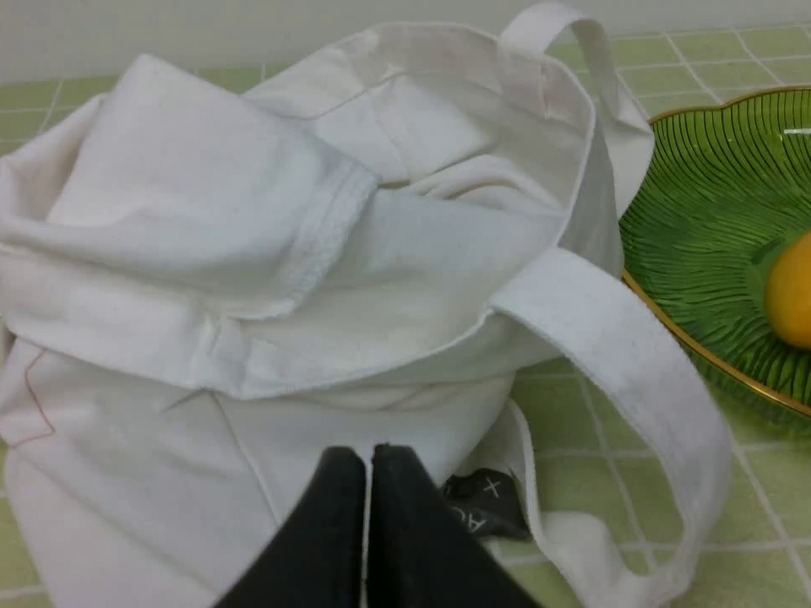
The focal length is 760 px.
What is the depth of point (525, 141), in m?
0.305
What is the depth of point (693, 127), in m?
0.383
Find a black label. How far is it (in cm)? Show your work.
Location: (483, 506)
Edge pixels: (475, 470), (494, 537)
Size in the image = sqrt((494 - 475)**2 + (537 - 470)**2) = 70 px
True size ~ 2.3 cm
Depth = focal length * true size / size in the image = 760 * 2.3 / 70 = 25.0 cm
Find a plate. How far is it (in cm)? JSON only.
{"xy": [720, 195], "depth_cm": 38.0}
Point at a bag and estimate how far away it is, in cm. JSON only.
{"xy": [280, 278], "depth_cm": 21.3}
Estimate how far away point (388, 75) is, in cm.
34.1
